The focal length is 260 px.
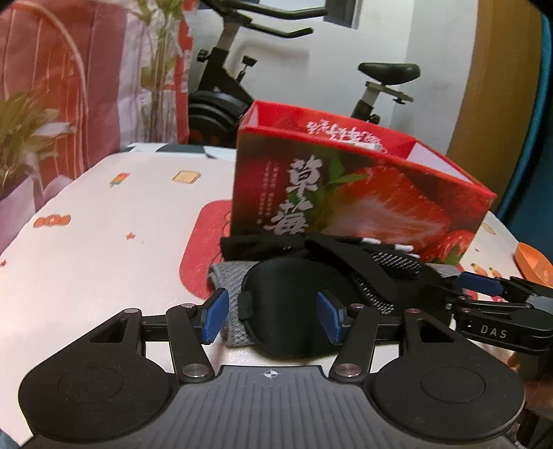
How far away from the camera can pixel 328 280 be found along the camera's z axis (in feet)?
0.660

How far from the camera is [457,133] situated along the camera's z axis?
0.609m

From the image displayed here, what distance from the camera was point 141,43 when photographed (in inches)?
15.48

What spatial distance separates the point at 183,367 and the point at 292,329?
0.126 m

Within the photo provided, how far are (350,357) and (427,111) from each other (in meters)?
1.061

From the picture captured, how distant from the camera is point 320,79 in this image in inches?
40.16

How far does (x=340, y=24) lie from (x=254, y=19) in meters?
0.431

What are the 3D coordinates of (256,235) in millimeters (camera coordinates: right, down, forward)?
(-13, 3, 227)

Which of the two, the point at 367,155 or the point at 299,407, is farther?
the point at 367,155

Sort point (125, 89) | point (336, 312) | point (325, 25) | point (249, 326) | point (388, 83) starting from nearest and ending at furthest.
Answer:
point (336, 312) < point (249, 326) < point (125, 89) < point (388, 83) < point (325, 25)

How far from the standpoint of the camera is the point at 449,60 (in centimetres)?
59.9

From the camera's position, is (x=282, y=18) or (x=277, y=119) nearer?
(x=277, y=119)

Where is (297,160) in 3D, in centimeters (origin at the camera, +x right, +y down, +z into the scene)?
(2.1, -6.0, 20.9)

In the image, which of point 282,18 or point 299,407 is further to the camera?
point 282,18

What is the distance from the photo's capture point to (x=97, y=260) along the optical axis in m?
0.220

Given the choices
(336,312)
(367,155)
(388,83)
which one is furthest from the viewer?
(388,83)

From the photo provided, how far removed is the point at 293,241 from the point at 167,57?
2.080 feet

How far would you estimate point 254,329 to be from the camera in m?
0.174

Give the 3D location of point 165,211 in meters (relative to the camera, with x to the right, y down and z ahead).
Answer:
(-0.133, -0.025, 0.306)

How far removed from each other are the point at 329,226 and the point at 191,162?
0.304m

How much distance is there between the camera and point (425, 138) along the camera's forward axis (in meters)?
0.809

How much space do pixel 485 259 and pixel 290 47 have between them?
1.108 m

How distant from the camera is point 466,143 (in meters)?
0.583
